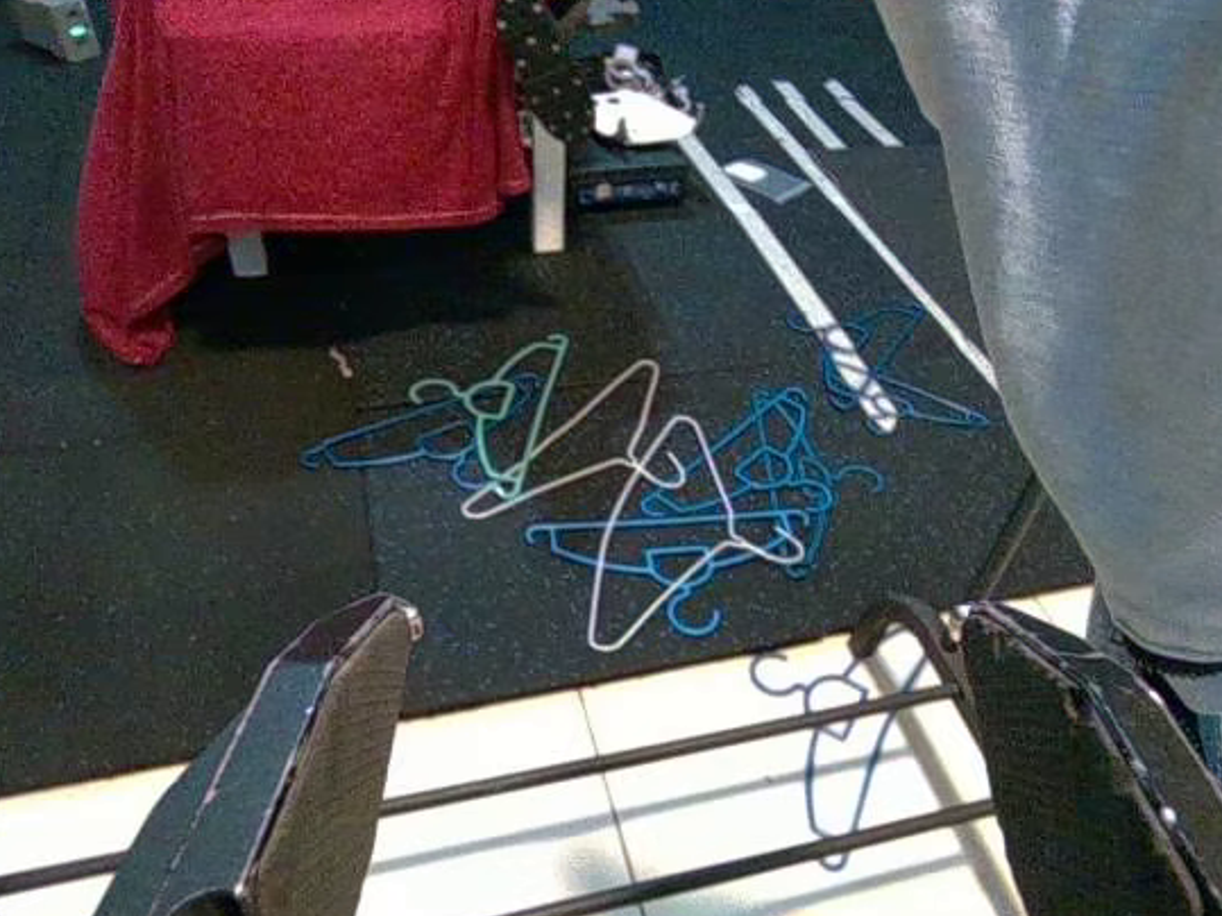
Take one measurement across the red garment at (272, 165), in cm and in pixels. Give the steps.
Physical size ≈ 53.2 cm
Endpoints: (85, 165), (524, 165)
Apparent size = 524 - 85 = 439 px
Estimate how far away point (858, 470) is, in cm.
117.2
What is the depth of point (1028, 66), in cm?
23.3
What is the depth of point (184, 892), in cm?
6.6
